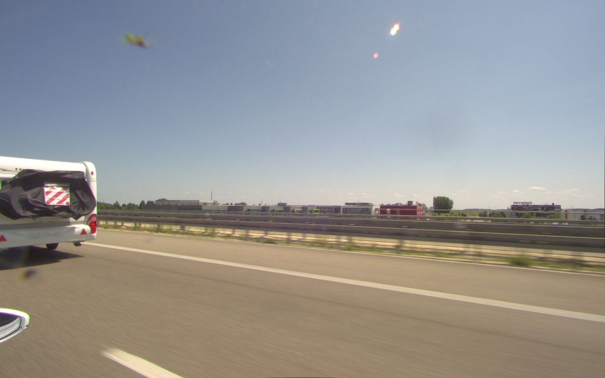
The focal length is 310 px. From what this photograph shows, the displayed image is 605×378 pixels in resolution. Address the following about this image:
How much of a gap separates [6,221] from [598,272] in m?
12.6

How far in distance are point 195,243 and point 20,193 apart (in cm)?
553

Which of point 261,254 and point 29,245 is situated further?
point 261,254

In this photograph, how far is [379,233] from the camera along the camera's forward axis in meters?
9.20

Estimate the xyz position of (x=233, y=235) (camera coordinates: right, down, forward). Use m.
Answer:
(-3.20, 1.82, 14.29)

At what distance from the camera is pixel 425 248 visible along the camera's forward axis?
1053cm

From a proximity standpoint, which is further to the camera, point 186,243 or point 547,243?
point 186,243

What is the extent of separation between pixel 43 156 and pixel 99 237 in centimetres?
211

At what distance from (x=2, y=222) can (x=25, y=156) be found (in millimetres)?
1383

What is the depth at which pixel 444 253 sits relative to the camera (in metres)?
9.84

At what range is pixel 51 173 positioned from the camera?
640cm

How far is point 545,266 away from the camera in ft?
26.2

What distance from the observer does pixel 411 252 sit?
928 cm

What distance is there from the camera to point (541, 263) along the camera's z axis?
8204 millimetres

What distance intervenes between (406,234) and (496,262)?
8.20 feet

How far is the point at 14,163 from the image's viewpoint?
634cm

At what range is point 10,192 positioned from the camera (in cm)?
618

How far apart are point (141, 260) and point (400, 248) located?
26.1ft

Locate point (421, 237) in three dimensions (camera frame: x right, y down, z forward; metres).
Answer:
(3.27, 1.14, 8.54)

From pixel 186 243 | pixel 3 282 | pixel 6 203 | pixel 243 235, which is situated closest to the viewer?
pixel 3 282

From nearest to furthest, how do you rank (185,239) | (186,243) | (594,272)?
(594,272) → (186,243) → (185,239)

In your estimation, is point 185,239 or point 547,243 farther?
point 185,239

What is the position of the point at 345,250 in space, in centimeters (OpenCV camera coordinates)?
(144, 180, 1040)
